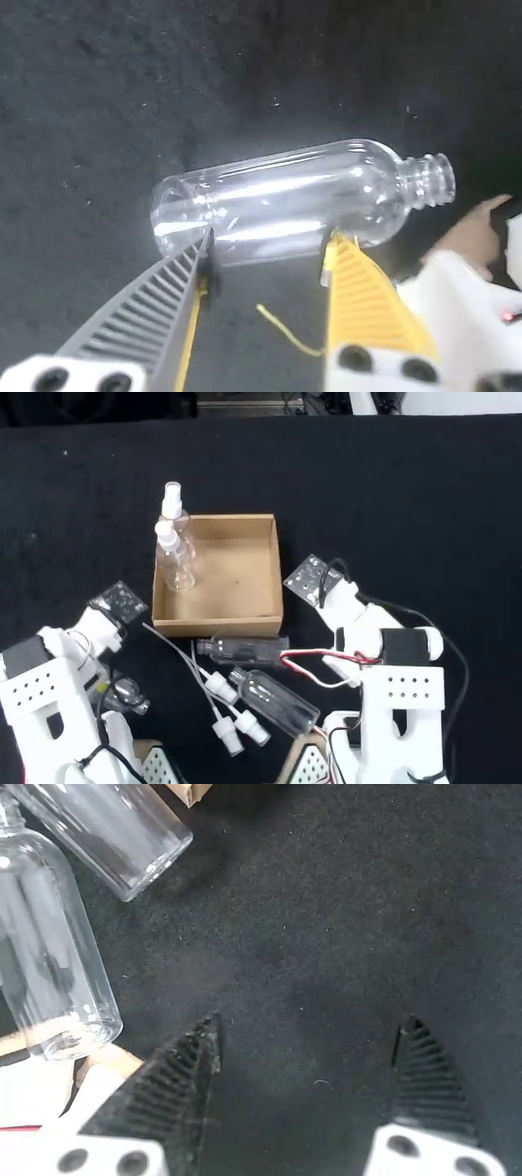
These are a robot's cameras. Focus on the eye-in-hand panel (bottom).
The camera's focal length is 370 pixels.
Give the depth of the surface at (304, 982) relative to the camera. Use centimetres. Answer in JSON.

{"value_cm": 20.9}

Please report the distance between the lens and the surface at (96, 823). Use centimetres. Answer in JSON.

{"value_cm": 13.8}

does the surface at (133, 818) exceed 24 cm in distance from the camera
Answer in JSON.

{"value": false}

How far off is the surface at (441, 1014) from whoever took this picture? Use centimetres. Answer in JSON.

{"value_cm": 22.9}

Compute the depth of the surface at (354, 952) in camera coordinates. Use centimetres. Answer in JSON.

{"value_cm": 20.7}

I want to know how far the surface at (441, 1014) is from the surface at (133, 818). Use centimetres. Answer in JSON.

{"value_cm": 20.1}

